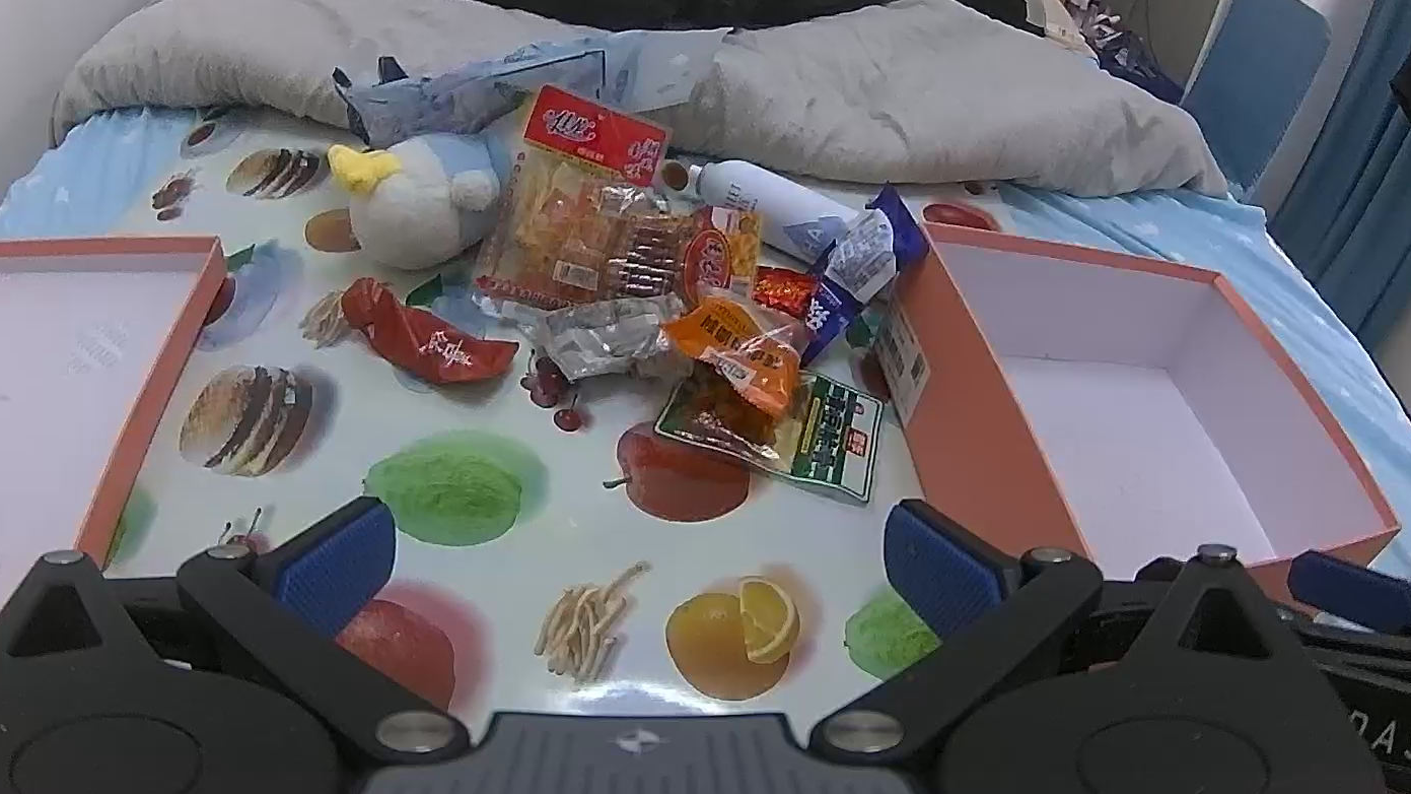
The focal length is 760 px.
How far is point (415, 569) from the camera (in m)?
0.38
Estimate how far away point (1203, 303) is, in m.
0.55
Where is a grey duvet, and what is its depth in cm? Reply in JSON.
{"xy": [846, 96], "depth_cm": 78.3}
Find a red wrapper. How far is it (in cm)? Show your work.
Location: (431, 336)
Edges: (406, 373), (432, 313)
Size in pixels = √((432 - 406)² + (373 - 313)²) = 65 px
Physical size ≈ 4.4 cm
Depth = focal length × physical size / size in pixels = 760 × 4.4 / 65 = 51.4 cm
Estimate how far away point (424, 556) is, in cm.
38.6
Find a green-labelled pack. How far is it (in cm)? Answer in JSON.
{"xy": [785, 426], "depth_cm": 49.5}
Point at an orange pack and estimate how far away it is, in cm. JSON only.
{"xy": [738, 352], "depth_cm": 48.9}
